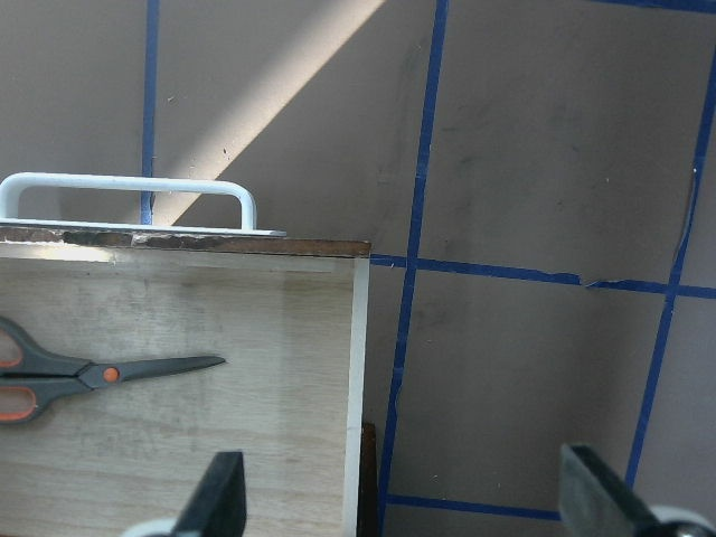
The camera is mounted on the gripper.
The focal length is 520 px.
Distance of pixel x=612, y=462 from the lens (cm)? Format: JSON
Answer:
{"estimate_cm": 49.8}
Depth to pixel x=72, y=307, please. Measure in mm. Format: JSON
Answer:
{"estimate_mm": 369}
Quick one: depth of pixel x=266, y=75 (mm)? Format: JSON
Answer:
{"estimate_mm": 442}
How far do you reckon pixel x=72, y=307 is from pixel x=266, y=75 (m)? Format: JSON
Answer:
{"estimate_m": 0.241}
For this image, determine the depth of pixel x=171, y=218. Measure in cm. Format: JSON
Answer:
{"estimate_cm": 46.7}
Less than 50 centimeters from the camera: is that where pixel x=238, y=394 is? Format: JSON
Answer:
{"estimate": true}
